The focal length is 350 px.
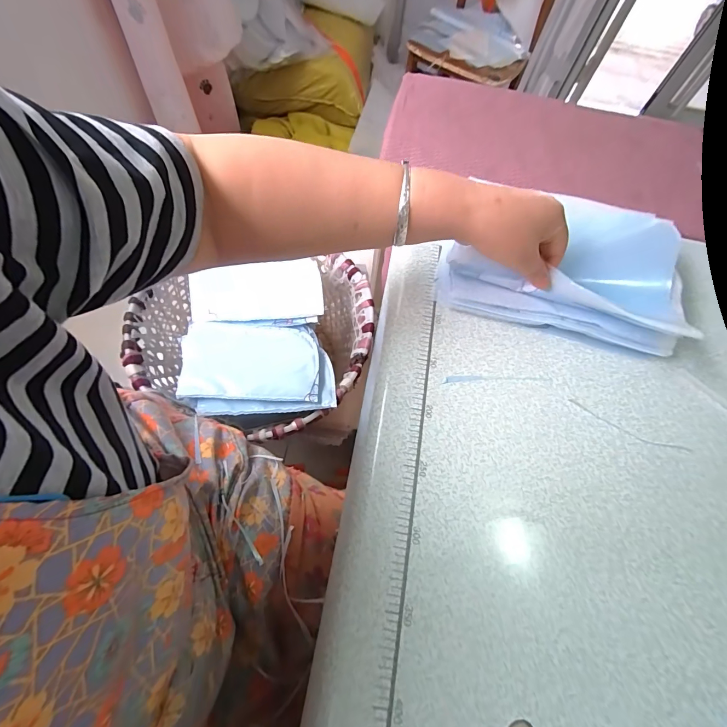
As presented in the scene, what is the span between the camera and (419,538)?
263 millimetres

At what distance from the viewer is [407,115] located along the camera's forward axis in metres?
0.498

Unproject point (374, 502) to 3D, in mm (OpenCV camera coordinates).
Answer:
(9, 109, 273)

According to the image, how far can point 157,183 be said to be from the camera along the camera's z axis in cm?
20.1

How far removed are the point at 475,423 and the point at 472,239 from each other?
0.157 metres

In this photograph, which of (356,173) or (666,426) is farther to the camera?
(666,426)

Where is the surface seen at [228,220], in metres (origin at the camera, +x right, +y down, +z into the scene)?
(-0.099, -0.104, 0.254)

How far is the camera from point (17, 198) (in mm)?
153

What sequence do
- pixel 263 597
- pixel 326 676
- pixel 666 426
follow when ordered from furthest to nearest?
pixel 263 597, pixel 666 426, pixel 326 676

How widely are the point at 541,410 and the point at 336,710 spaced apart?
0.881 feet

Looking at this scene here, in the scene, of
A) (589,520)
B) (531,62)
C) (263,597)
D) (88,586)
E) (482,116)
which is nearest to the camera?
(88,586)

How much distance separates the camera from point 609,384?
0.336 metres

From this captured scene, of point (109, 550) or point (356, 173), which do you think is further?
point (356, 173)

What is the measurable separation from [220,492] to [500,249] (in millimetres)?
365

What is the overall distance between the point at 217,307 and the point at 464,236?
1.406 feet

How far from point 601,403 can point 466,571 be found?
20.0cm

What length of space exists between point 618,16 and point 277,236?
165.9 centimetres

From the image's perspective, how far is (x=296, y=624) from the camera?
400 millimetres

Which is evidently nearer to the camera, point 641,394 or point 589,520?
point 589,520

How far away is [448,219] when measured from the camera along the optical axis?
27.2 cm

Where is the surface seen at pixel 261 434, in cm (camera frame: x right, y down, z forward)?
(-15.1, 10.7, 52.0)

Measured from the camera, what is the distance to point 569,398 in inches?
12.82

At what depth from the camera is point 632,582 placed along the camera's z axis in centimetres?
26.0
